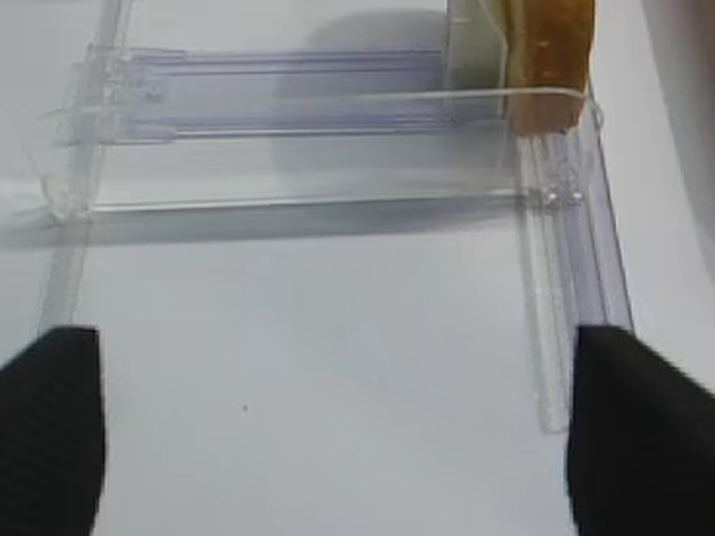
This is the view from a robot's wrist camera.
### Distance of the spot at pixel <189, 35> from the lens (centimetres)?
Somewhere near 34.3cm.

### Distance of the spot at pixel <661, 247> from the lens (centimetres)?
It's 29.7cm away.

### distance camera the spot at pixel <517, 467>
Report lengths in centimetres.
Looks like 27.4cm.

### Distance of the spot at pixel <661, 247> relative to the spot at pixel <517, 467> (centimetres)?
8.2cm

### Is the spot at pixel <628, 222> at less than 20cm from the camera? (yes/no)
no

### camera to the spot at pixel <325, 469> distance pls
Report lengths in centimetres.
About 27.7cm.

